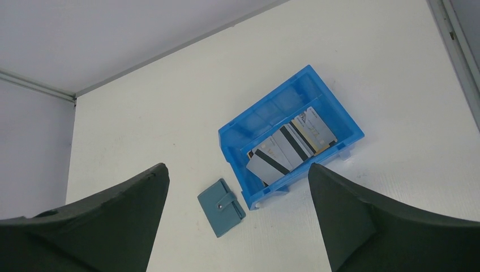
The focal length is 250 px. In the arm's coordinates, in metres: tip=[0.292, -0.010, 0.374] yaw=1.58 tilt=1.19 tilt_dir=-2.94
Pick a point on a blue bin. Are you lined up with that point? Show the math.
Blue bin: pixel (304, 92)
Where the gripper would land if lowered straight down: (324, 191)
Gap right in the image: about -0.013 m
Gap up in the image: about 0.182 m
Image right, in the arm's axes = (cos(yaw), sin(yaw)) = (cos(1.58), sin(1.58)) = (-0.009, 1.000)
Image up, in the arm's axes = (-sin(yaw), cos(yaw)) = (-1.000, -0.009)
Move = gap right * image right + gap up * image up = -0.013 * (-0.009, 1.000) + 0.182 * (-1.000, -0.009) = (-0.182, -0.015) m
New position = tip + move = (0.292, -0.010) + (-0.182, -0.015) = (0.110, -0.025) m
Distance to move = sqrt((-0.182)^2 + (-0.015)^2) = 0.183 m
Lined up (within 0.02 m)? 0.183 >= 0.02, so no
